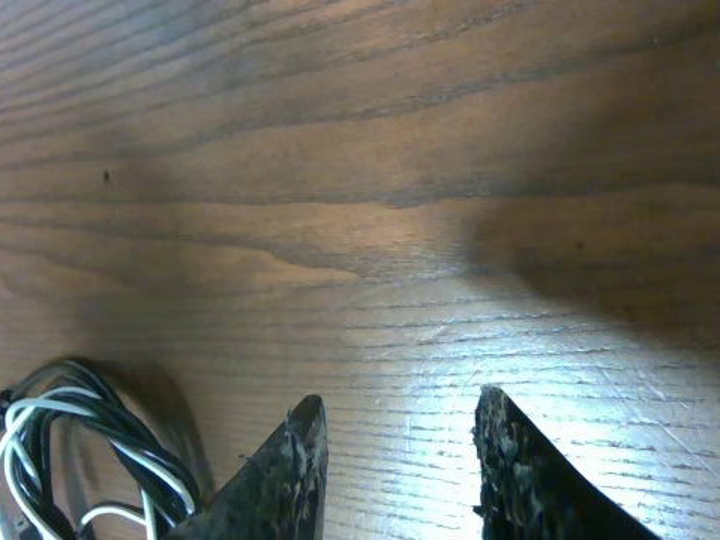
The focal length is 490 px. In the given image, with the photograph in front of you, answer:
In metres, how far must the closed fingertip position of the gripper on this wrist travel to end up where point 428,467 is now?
0.06

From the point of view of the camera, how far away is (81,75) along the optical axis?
205mm

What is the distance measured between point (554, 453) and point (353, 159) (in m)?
0.10

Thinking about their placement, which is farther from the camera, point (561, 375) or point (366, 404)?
point (366, 404)

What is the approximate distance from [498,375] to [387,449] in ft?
0.15

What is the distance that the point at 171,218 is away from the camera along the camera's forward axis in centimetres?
18.8

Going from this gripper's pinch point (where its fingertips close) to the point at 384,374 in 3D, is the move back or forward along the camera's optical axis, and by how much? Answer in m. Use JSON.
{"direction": "forward", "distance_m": 0.054}

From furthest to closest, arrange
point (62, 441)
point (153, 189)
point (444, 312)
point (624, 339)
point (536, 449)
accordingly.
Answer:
1. point (62, 441)
2. point (153, 189)
3. point (444, 312)
4. point (624, 339)
5. point (536, 449)

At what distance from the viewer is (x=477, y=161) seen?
0.13 meters

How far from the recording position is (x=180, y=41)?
176 millimetres

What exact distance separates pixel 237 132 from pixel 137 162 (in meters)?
0.05

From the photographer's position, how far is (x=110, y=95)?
19.8cm

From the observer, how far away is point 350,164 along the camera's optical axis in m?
0.15

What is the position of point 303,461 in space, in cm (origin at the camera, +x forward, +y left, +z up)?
(8.8, 1.0, -3.4)

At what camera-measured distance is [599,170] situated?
11.2 centimetres

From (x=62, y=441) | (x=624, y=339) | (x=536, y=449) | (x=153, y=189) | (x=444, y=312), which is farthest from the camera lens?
(x=62, y=441)

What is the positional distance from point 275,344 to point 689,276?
0.12m

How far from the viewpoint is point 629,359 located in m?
0.11

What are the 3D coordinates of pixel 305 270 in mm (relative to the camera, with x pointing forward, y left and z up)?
(159, 17, 0)

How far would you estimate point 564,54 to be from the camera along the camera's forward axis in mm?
113

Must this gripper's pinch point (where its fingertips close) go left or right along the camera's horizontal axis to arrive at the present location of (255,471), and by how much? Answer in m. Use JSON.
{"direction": "left", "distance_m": 0.021}

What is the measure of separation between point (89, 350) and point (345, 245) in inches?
5.74

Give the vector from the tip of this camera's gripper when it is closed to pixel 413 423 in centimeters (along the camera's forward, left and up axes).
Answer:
(5.1, -1.0, -1.2)

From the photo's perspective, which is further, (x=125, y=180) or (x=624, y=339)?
(x=125, y=180)

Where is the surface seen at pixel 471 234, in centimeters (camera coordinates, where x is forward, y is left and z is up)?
(13.0, -3.0, 1.0)

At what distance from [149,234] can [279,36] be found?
0.303 feet

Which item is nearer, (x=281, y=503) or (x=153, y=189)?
(x=281, y=503)
